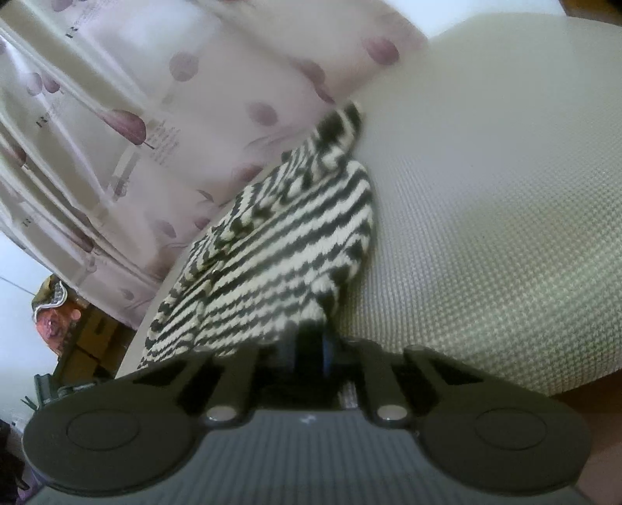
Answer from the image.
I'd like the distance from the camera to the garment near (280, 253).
281 mm.

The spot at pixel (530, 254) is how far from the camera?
103 mm.

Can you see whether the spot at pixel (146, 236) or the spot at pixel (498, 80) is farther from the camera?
The spot at pixel (146, 236).

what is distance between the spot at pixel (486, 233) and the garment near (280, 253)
195 mm.

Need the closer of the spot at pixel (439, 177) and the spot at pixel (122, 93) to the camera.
The spot at pixel (439, 177).

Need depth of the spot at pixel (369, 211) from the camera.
210 mm.

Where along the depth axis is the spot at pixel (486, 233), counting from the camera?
127 mm.

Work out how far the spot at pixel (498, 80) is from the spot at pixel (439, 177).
145 mm.

